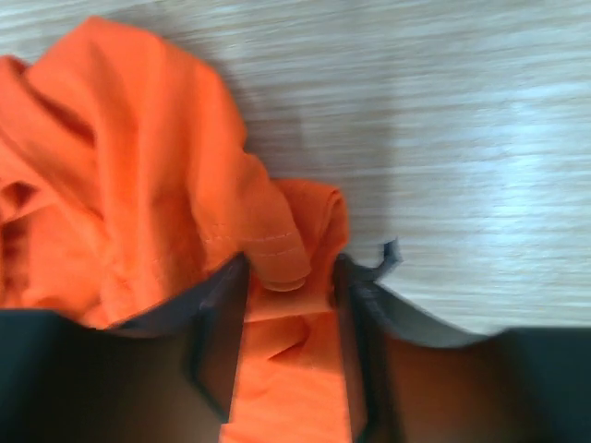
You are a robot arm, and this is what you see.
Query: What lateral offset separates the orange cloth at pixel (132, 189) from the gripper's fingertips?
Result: My estimate is 66 millimeters left.
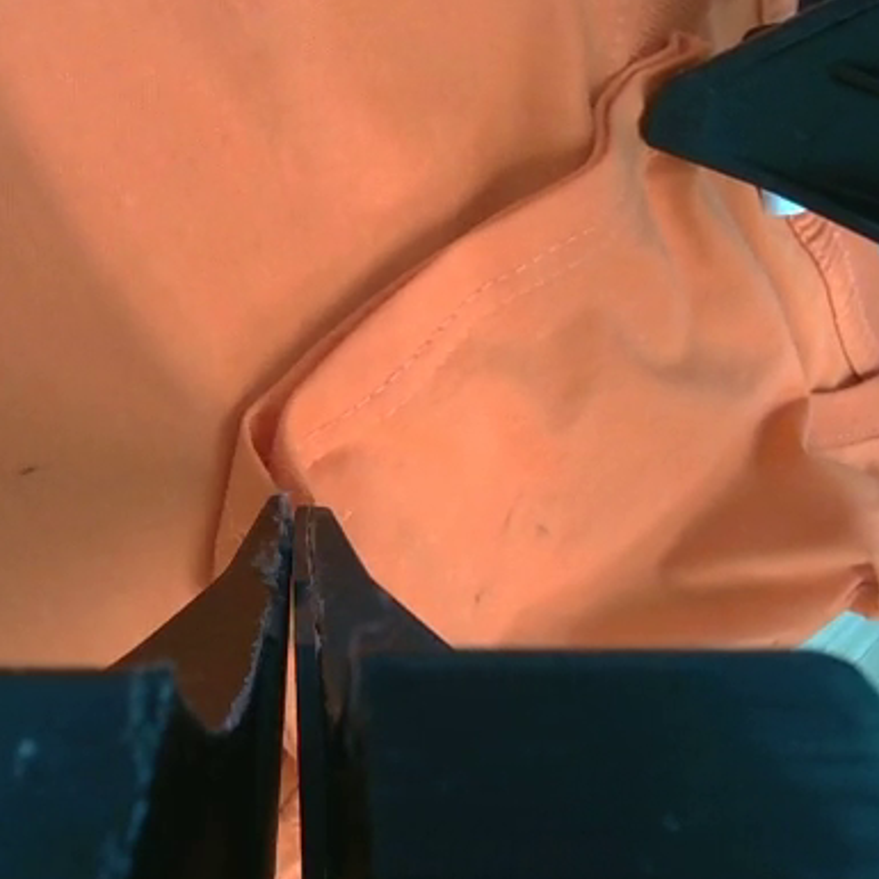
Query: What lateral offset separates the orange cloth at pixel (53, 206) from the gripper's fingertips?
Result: My estimate is 35 millimeters left.
